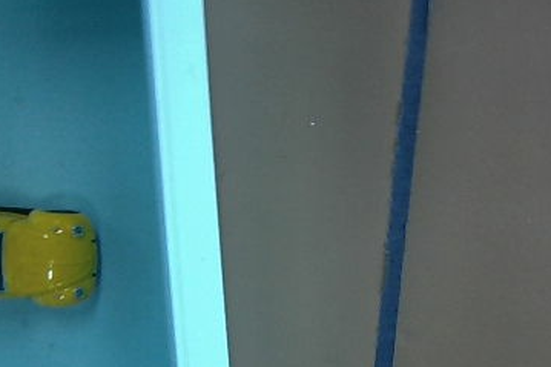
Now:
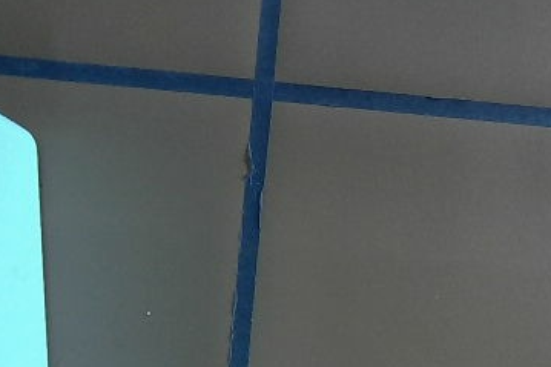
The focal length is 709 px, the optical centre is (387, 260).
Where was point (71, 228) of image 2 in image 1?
[234, 32]
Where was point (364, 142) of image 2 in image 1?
out of view
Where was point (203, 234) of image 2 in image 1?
[368, 39]
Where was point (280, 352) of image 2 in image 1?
[445, 166]
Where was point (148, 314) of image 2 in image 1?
[312, 124]
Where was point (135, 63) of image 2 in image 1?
out of view
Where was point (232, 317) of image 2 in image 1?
[397, 128]
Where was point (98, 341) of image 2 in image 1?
[263, 152]
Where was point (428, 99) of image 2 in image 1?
out of view
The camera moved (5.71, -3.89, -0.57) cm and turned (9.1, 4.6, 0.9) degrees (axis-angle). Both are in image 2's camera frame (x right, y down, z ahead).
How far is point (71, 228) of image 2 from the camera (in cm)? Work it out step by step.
Match in image 1: (234, 32)
Lens distortion: small
Without the rotation = (234, 32) rotated by (-9.1, -4.6, -0.9) degrees = (177, 151)
Shift in x = 177 - 71 = 106 px
Pixels from centre = 177 - 387 = -210 px
Depth = (focal length * move right - pixels from centre * move ahead) / shift = (709 * 5.71 - (-210) * (-0.57)) / 106 = (4048.39 - 119.7) / 106 = 3928.69 / 106 = 37.1 cm
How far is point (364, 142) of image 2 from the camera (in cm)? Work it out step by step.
Match in image 1: out of view, so can't triangulate
Depth: about 37.6 cm
